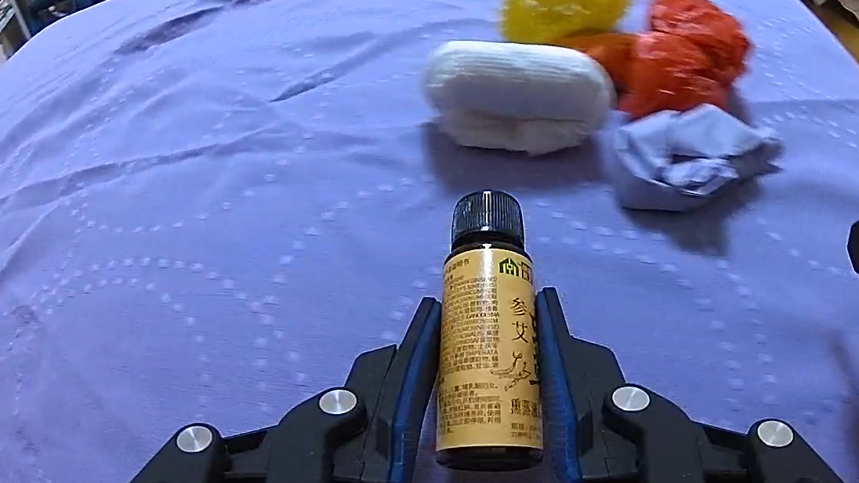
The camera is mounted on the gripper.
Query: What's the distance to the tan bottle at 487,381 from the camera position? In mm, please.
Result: 94 millimetres.
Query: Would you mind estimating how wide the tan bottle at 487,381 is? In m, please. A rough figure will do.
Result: 0.02 metres.
